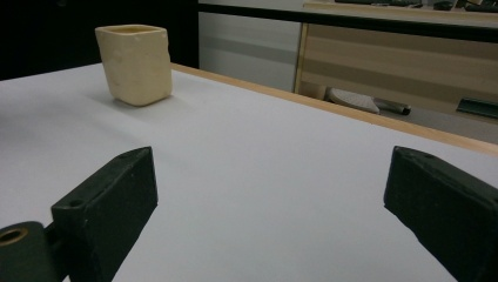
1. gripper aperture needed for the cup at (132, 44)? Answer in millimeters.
Best guess: 95 mm.
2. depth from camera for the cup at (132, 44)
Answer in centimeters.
Roughly 35 cm from the viewpoint.
